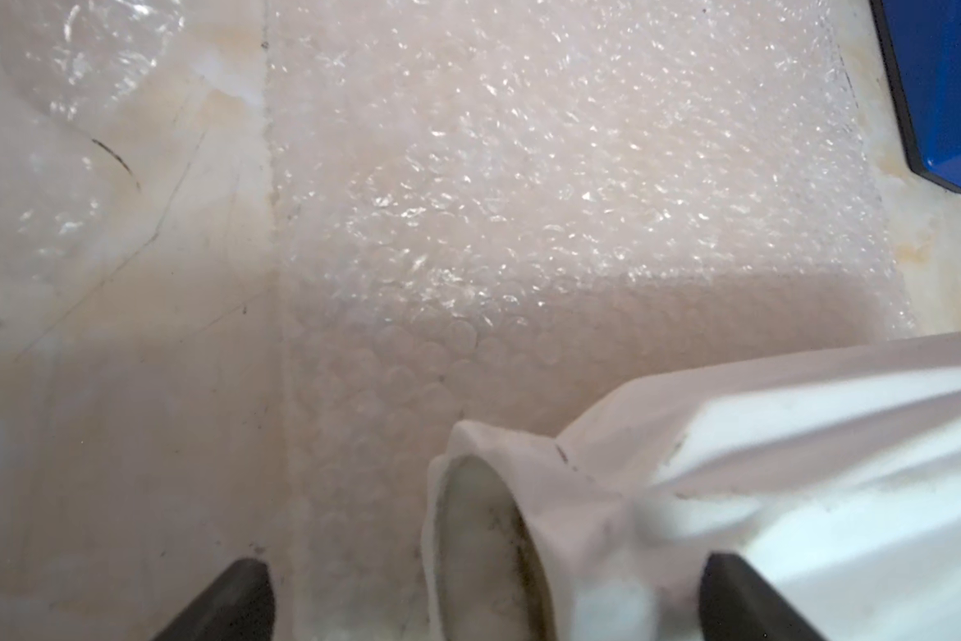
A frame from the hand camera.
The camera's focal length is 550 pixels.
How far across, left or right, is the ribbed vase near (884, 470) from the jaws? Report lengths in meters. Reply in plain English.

My estimate is 0.090 m right.

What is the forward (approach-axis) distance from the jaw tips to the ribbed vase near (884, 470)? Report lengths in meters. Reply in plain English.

The ribbed vase near (884, 470) is 0.029 m ahead.

